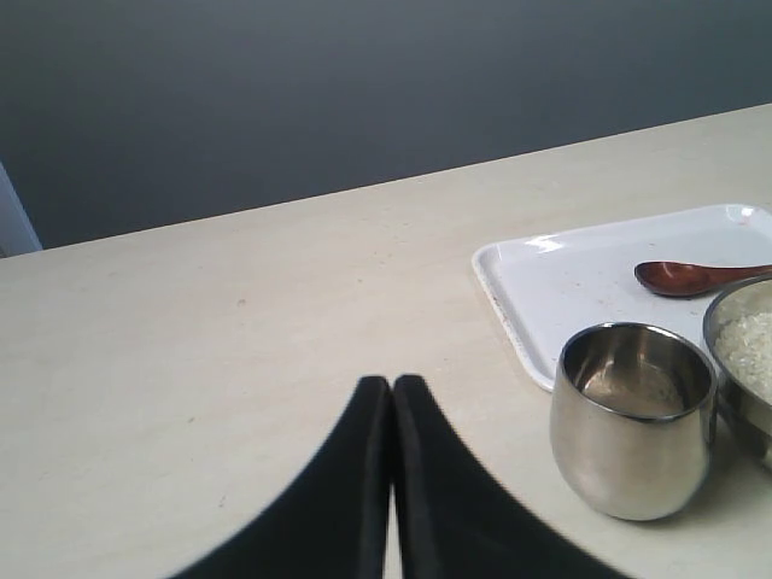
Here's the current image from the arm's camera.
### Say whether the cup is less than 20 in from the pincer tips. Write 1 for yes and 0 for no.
1

